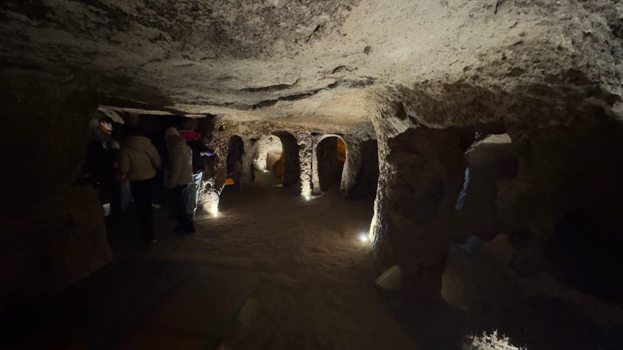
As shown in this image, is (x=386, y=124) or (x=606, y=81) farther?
(x=386, y=124)

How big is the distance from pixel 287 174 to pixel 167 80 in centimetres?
639

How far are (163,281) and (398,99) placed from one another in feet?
11.2

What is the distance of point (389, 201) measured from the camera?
3357mm

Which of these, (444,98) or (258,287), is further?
(258,287)

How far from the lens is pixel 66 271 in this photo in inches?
91.3

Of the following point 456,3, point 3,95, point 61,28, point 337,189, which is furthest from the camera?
point 337,189

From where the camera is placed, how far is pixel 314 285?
9.66 feet

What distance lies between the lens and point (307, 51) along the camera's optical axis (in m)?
1.74

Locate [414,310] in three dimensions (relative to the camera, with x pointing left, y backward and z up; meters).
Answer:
(-1.18, -2.77, -1.55)

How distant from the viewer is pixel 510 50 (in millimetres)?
1569

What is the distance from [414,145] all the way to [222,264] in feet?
9.51

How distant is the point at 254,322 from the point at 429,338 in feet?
5.93

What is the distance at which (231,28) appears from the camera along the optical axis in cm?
141

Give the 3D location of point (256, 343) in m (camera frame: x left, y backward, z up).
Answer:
(0.48, -2.13, -1.49)

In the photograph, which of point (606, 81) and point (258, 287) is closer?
point (606, 81)

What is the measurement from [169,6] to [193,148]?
3675 mm

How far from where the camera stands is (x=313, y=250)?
390 centimetres

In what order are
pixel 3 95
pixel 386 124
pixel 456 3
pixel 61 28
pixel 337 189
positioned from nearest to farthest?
pixel 456 3 < pixel 61 28 < pixel 3 95 < pixel 386 124 < pixel 337 189

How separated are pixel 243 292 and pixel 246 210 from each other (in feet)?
11.9

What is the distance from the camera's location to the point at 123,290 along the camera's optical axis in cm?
248

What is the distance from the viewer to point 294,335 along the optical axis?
89.2 inches

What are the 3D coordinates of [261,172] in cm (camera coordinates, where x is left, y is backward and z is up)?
(252, -1215, 11)
